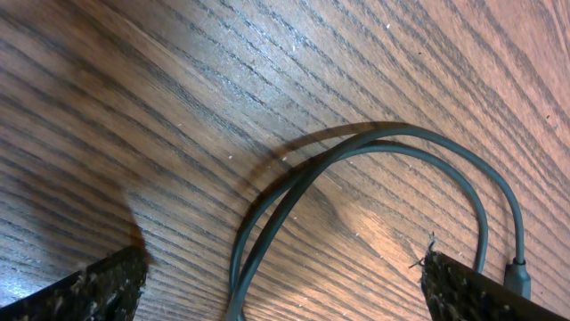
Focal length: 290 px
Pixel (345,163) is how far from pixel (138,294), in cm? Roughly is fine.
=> About 9 centimetres
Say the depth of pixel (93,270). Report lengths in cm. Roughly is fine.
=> About 7 centimetres
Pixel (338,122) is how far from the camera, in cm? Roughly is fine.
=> About 11 centimetres
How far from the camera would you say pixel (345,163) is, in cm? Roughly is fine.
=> About 11 centimetres
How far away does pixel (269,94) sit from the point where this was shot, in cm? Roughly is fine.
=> About 9 centimetres
